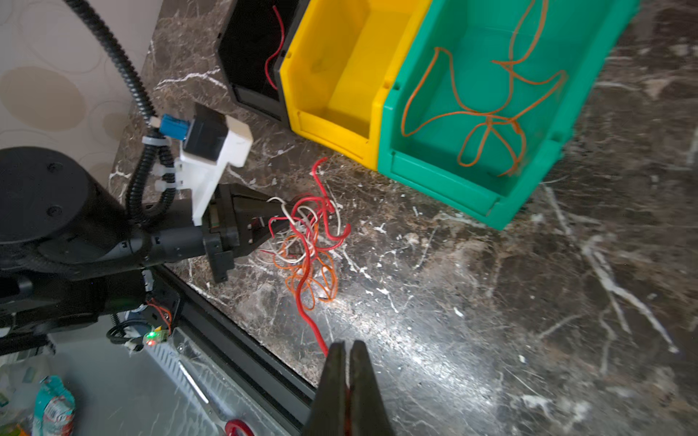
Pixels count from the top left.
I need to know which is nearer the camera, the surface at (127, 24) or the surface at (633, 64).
surface at (633, 64)
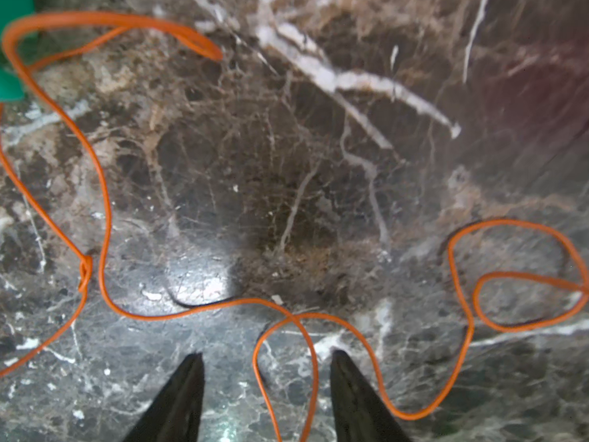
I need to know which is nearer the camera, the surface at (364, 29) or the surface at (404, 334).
surface at (364, 29)
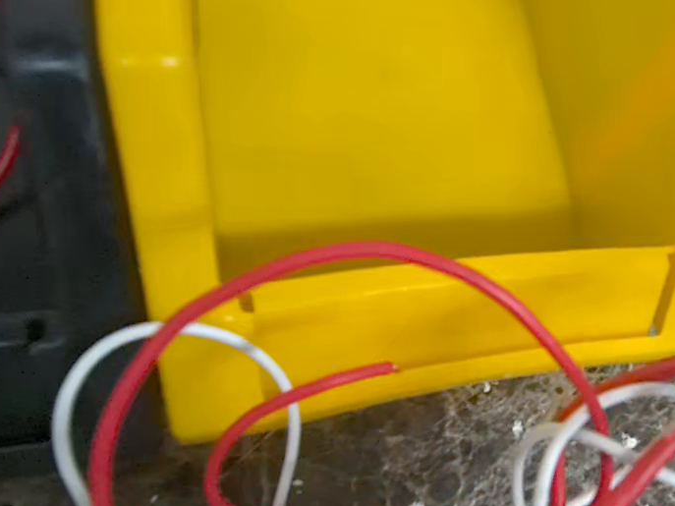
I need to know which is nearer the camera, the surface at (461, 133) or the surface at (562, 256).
surface at (562, 256)
